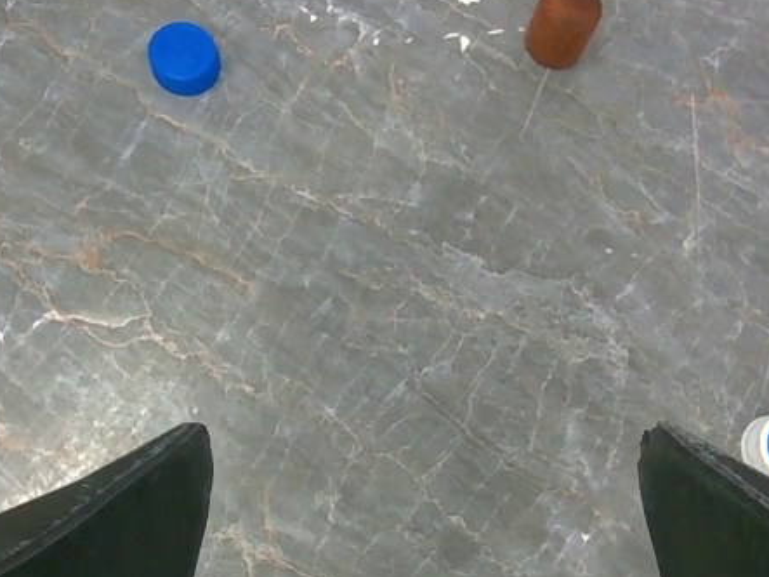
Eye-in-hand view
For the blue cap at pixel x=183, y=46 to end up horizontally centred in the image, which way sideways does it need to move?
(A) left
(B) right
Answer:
B
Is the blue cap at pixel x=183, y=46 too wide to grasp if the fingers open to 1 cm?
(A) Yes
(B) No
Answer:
A
